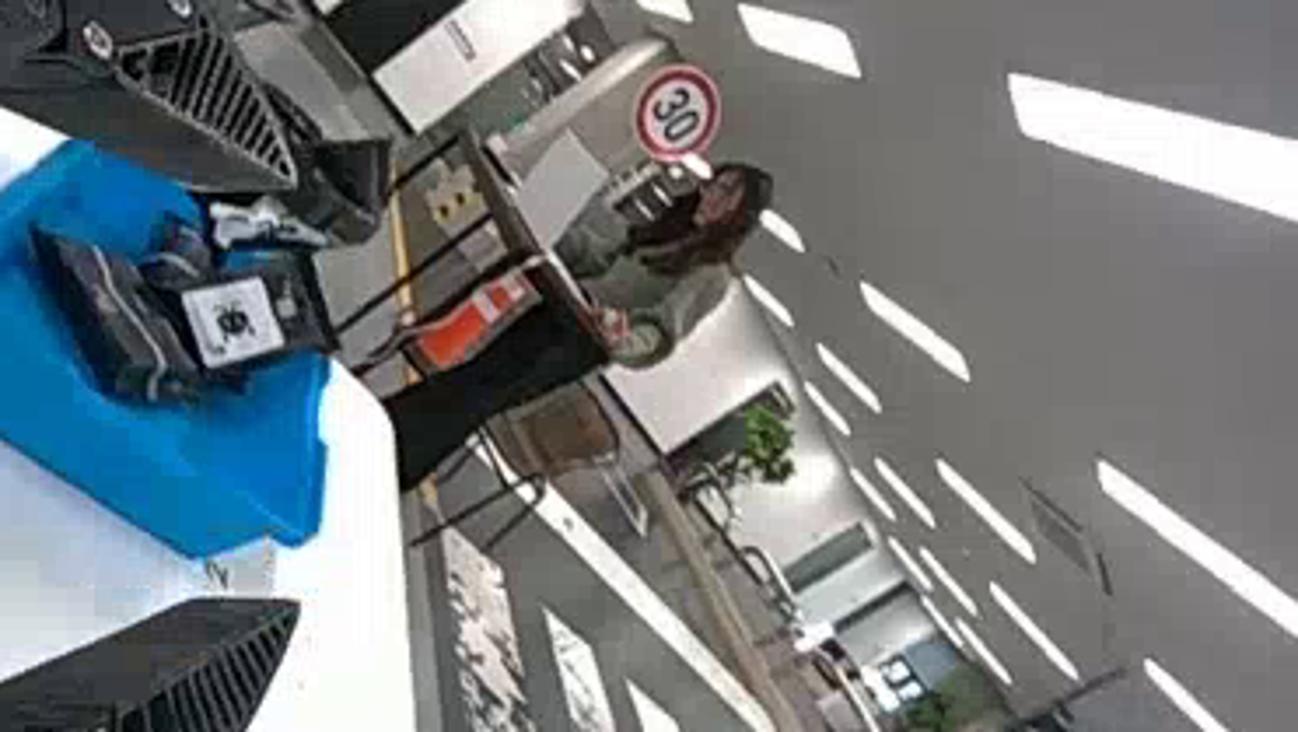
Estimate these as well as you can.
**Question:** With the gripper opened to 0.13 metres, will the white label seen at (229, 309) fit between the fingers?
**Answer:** Yes

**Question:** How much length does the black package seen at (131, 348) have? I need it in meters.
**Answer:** 0.118 metres

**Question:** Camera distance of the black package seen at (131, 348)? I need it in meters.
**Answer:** 0.472 metres

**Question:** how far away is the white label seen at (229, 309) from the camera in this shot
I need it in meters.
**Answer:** 0.555 metres

